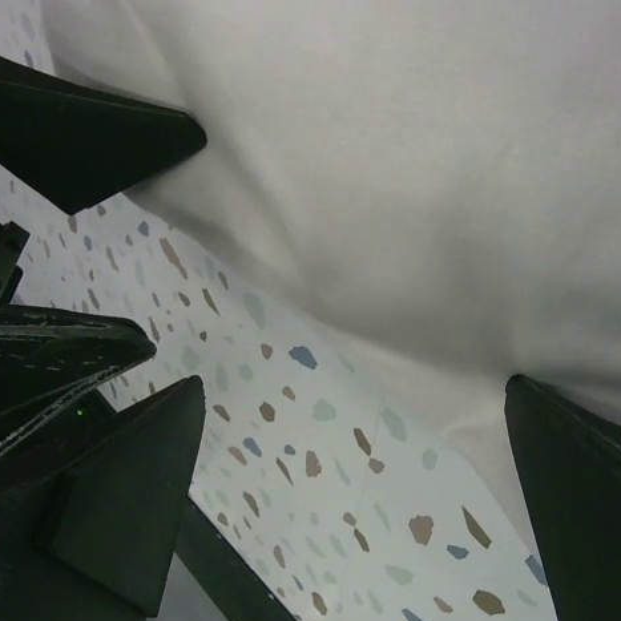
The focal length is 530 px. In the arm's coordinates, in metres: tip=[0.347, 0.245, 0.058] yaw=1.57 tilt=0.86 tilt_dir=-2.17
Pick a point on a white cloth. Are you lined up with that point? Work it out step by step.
White cloth: pixel (495, 189)
Spot straight below the gripper: (439, 343)
Error right in the image ≈ 0.016 m
Error up in the image ≈ 0.053 m
Image right, in the arm's axes = (cos(yaw), sin(yaw)) = (cos(1.57), sin(1.57)) = (0.001, 1.000)
Image up, in the arm's axes = (-sin(yaw), cos(yaw)) = (-1.000, 0.001)
Move = error right × image right + error up × image up = 0.016 × (0.001, 1.000) + 0.053 × (-1.000, 0.001) = (-0.053, 0.016) m
Goal = tip + move = (0.347, 0.245) + (-0.053, 0.016) = (0.294, 0.261) m
Length of the move = √((-0.053)² + 0.016²) = 0.055 m
Lined up (within 0.02 m)? 0.055 ≥ 0.02, so no
